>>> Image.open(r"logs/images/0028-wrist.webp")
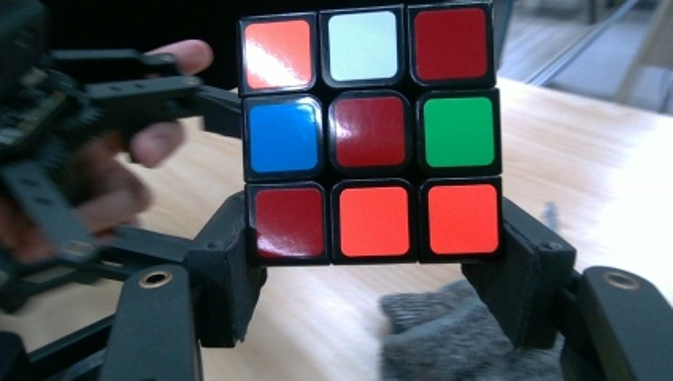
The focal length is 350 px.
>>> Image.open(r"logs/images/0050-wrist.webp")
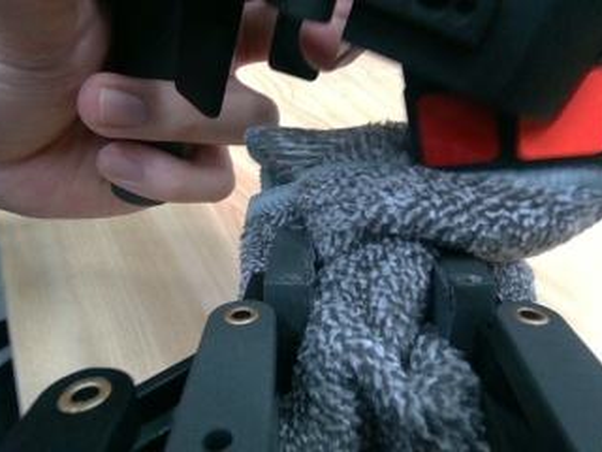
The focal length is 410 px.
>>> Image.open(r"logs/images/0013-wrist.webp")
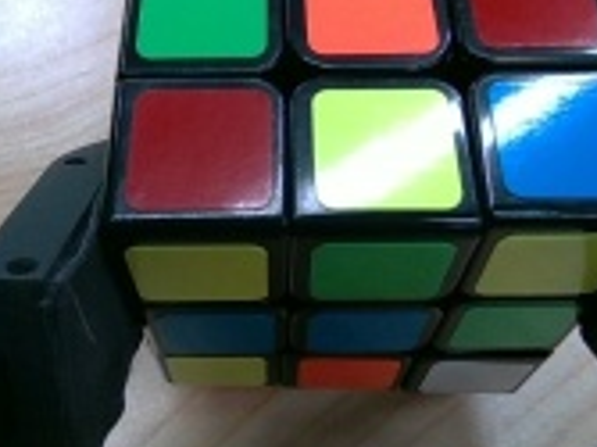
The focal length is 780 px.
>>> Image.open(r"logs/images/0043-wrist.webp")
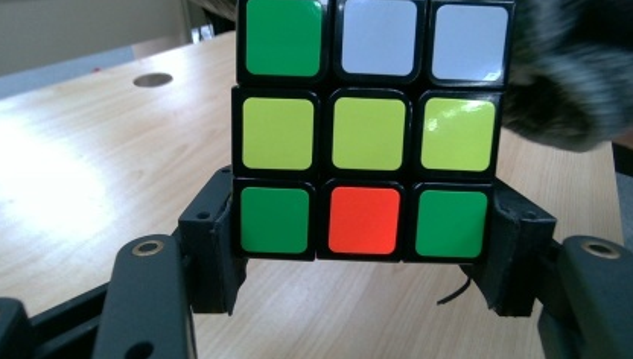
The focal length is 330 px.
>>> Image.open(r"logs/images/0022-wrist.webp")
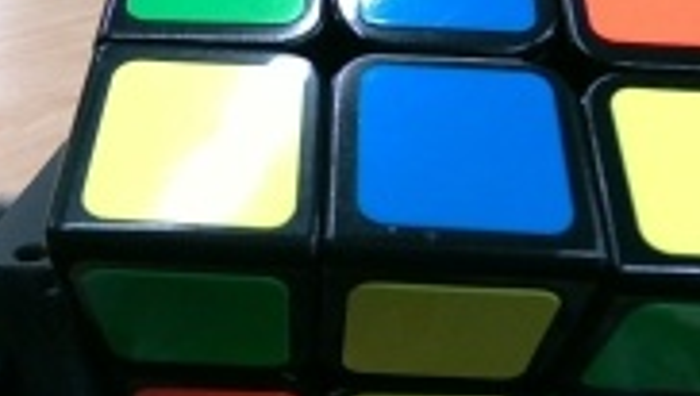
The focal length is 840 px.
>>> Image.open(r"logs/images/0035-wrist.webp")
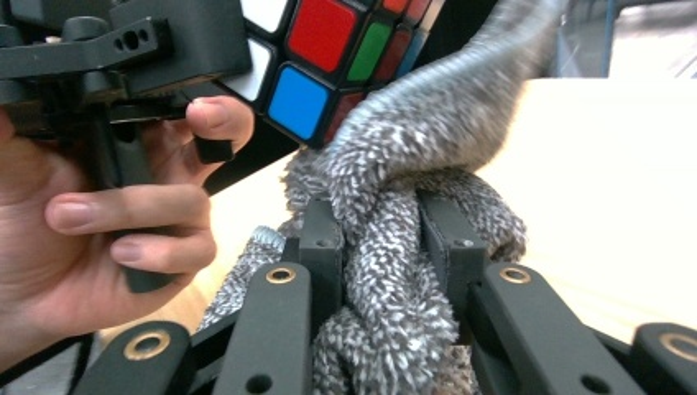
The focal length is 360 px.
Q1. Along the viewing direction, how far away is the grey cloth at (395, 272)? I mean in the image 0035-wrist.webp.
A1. 7.7 cm

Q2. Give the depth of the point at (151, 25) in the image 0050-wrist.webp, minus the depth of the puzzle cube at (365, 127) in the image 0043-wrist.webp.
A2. 3.1 cm

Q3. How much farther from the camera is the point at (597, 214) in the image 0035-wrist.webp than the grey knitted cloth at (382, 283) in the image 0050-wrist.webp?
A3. 17.6 cm

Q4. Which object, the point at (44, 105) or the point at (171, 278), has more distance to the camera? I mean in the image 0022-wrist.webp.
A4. The point at (44, 105)

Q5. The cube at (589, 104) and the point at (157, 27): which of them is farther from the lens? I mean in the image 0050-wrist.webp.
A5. The point at (157, 27)

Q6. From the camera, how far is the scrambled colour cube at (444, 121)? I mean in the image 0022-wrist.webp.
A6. 7.4 cm

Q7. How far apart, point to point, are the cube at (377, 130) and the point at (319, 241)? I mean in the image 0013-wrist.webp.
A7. 1.3 cm

